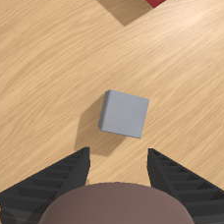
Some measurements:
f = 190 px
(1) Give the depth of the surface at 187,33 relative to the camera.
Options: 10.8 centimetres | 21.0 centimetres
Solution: 21.0 centimetres
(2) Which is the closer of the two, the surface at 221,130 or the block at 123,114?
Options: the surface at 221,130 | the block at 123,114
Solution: the block at 123,114
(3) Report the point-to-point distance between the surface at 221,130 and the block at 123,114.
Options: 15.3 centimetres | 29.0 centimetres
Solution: 15.3 centimetres
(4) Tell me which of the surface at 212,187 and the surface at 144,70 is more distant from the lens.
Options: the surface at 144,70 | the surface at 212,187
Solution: the surface at 144,70
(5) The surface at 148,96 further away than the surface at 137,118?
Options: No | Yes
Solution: Yes
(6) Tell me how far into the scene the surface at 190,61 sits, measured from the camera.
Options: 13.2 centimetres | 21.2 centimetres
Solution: 21.2 centimetres
